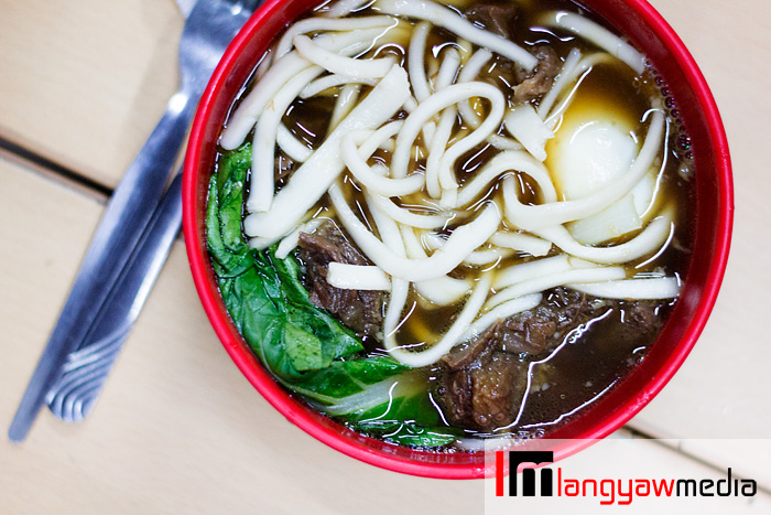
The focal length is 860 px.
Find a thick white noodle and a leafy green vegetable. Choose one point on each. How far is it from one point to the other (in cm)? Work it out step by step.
Thick white noodle: at (327, 160), depth ≈ 27.8 cm
Leafy green vegetable: at (310, 331), depth ≈ 27.6 cm
Gap in the image plane ≈ 5.5 cm
Depth gap = 27.8 - 27.6 = 0.2 cm
Total distance = sqrt(gap in the image plane^2 + depth gap^2) = sqrt(5.5^2 + 0.2^2) = 5.5 cm
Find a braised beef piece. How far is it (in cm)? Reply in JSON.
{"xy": [501, 364], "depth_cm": 28.5}
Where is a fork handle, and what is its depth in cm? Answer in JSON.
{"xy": [108, 253], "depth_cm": 29.8}
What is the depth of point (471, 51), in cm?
28.7
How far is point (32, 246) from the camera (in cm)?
30.3
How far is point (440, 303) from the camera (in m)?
0.289
